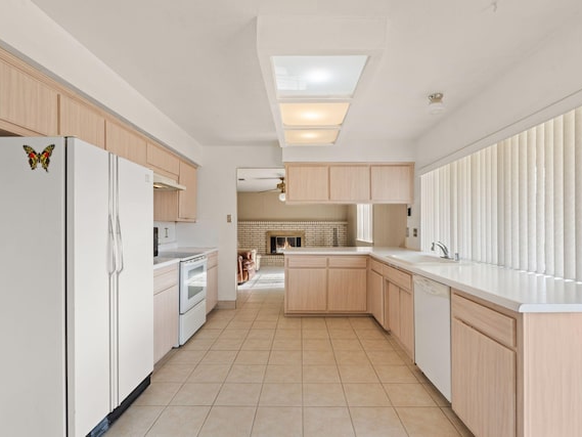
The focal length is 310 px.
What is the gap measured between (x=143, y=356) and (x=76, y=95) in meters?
1.80

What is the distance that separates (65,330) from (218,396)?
1.14m

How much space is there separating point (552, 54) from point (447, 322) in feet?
5.64

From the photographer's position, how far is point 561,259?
1.83 metres

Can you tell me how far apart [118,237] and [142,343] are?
80 centimetres

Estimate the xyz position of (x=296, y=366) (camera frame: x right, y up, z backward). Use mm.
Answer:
(46, -1262, -2656)

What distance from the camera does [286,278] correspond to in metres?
4.03

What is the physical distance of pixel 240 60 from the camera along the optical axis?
2155mm

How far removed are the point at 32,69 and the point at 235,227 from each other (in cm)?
305

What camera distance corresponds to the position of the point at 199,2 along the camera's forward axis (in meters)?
1.61

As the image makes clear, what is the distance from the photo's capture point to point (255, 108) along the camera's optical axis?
3.09 metres

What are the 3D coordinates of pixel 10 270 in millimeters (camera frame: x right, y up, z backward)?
(-1335, -249, -1534)

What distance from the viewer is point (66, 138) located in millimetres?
1582

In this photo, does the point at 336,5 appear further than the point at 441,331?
No

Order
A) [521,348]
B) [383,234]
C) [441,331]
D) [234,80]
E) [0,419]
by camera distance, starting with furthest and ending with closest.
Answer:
[383,234] > [234,80] > [441,331] > [0,419] > [521,348]

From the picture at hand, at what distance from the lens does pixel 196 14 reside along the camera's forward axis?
1.70 meters

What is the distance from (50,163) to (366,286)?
3.40 meters

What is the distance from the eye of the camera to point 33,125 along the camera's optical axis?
1.75 metres

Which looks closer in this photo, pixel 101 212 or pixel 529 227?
pixel 101 212

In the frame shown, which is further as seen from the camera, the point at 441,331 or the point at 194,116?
the point at 194,116

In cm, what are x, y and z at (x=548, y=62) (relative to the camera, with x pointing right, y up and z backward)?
(154, 93, -182)

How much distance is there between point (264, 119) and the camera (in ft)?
11.1

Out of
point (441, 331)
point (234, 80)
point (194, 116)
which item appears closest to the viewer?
point (441, 331)
